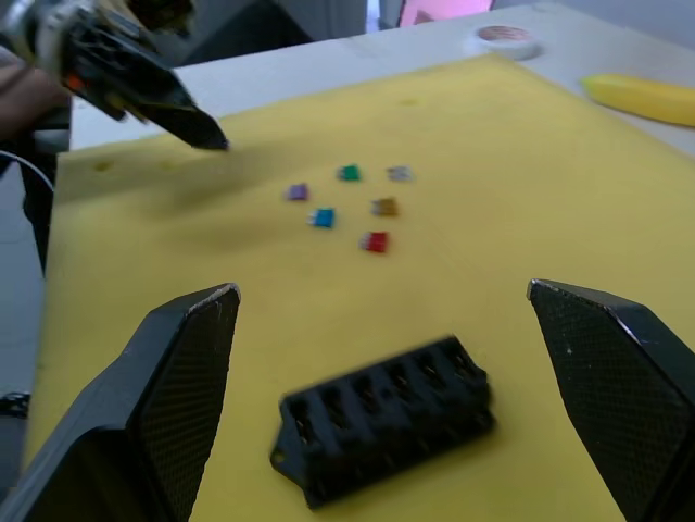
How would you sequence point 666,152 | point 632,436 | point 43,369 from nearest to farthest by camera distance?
point 632,436, point 43,369, point 666,152

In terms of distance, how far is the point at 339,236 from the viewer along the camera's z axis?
298 millimetres

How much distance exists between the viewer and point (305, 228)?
30.5cm

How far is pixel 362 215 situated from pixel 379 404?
0.534 feet

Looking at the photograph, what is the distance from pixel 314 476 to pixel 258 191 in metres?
0.226

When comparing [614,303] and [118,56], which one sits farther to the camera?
[118,56]

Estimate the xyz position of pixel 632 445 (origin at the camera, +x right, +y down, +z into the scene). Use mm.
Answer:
(46, 30, 68)

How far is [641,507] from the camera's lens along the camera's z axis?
0.066 metres

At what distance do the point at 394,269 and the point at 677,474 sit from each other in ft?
0.708

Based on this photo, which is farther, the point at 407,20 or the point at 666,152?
the point at 407,20

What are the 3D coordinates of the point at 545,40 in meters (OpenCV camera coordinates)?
(0.278, -0.307, 0.596)

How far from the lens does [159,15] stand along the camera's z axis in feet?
1.067

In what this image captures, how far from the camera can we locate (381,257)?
0.929 ft

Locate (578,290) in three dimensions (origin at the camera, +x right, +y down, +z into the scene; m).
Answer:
(0.048, 0.007, 0.088)

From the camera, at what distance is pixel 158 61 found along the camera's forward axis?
0.293 metres

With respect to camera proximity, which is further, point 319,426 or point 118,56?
point 118,56

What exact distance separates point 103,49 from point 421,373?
0.934 ft

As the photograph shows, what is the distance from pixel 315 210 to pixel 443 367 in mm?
167

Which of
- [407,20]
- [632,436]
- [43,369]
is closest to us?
[632,436]

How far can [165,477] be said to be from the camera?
6.3 centimetres

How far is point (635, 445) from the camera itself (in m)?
0.067

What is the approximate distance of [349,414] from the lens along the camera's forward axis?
176 mm

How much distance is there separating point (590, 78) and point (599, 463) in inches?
19.49
